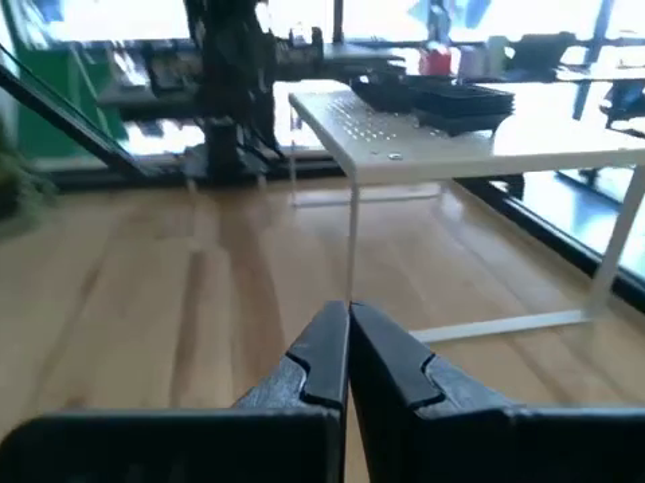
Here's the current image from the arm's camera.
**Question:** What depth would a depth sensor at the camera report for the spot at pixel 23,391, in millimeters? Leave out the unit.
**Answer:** 300

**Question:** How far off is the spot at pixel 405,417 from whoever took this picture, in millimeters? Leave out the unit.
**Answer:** 62

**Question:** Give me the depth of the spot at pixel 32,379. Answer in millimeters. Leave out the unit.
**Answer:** 311

